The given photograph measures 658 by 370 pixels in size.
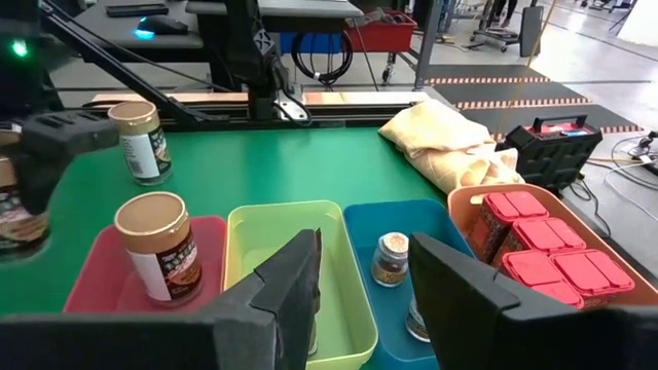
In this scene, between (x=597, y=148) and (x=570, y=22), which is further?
(x=570, y=22)

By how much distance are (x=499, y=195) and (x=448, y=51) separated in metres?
4.488

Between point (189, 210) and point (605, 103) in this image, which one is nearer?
point (189, 210)

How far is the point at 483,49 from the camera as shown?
4.486 m

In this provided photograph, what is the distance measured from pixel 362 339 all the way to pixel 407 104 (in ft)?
1.925

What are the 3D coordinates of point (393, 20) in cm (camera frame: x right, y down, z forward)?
(47.9, -137.2, 273.4)

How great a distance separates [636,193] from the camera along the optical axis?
7.027ft

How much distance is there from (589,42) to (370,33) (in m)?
4.246

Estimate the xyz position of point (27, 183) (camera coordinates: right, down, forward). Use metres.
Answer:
(-0.244, -0.003, 0.262)

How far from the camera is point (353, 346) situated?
12.84 inches

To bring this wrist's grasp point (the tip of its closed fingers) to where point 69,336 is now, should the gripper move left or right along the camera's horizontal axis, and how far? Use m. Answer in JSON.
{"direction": "left", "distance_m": 0.039}

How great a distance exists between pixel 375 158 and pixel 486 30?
5186 millimetres

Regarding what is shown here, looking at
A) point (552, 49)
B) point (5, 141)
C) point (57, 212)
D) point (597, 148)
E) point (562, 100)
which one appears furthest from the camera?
point (552, 49)

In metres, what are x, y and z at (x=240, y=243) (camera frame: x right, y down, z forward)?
(-0.113, 0.067, 0.400)

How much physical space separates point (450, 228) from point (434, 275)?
33.7 centimetres

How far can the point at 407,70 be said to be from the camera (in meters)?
3.501

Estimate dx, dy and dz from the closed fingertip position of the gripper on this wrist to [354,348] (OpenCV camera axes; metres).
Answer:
(0.008, 0.139, 0.215)

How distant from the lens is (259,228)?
40.3 cm

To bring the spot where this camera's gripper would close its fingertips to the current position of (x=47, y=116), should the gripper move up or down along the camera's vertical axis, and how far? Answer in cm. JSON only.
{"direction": "up", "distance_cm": 6.9}

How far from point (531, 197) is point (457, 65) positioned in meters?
3.957

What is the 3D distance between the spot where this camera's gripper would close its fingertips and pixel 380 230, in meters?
0.322

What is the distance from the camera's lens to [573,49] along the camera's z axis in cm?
461.5

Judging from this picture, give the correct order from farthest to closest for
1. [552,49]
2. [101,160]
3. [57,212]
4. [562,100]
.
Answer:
[552,49] → [562,100] → [101,160] → [57,212]

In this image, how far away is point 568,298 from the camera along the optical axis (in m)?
0.289

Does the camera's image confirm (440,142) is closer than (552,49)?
Yes

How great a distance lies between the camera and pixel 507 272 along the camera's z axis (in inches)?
12.67

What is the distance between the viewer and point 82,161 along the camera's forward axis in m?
0.532
